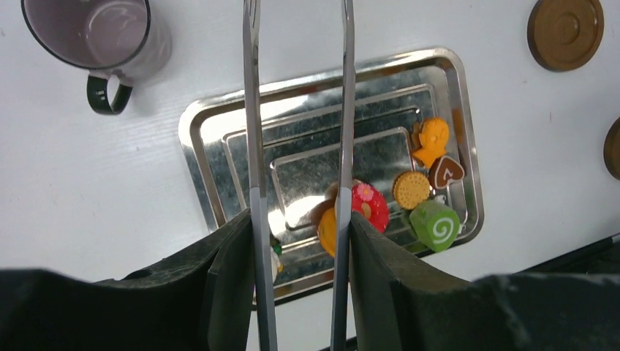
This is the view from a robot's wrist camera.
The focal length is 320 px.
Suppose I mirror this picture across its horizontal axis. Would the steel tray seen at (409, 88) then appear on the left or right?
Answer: right
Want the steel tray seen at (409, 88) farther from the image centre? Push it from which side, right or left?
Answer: left
